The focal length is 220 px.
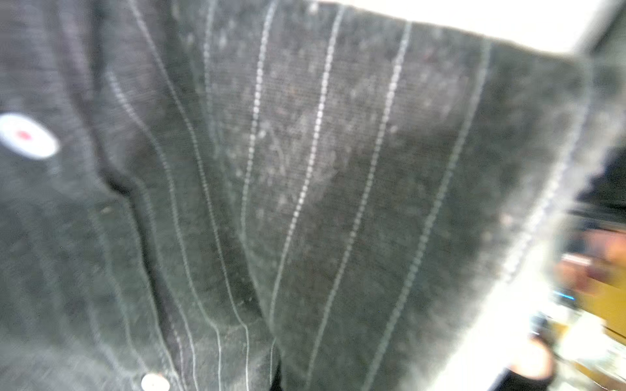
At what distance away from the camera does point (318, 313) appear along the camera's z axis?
0.07m

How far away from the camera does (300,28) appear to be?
0.159ft

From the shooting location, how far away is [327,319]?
0.214 ft

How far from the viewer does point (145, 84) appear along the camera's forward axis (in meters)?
0.06

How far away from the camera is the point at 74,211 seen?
0.246ft

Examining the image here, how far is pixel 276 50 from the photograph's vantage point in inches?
2.01

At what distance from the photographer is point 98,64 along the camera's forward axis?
0.202 feet

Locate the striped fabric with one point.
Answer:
(305, 170)
